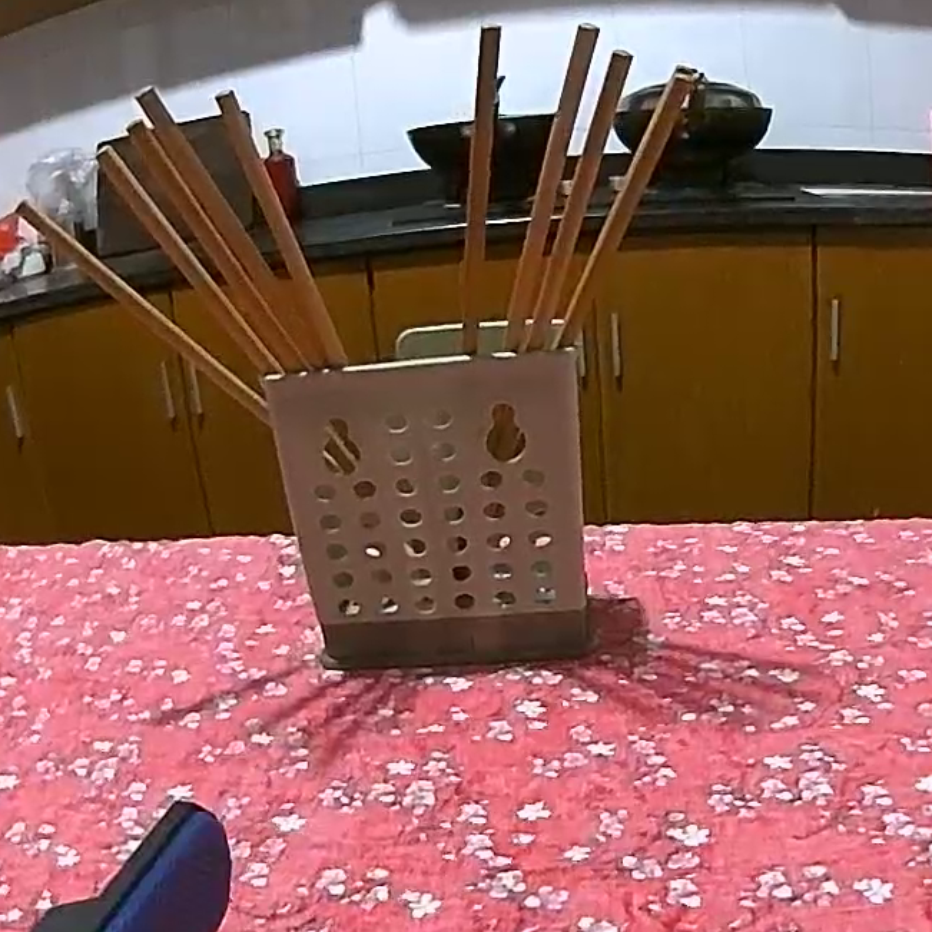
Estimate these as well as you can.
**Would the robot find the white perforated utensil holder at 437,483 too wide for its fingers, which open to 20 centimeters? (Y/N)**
N

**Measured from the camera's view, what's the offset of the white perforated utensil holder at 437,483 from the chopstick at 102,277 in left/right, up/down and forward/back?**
13.2 centimeters to the right; 8.2 centimeters down; 6.5 centimeters forward

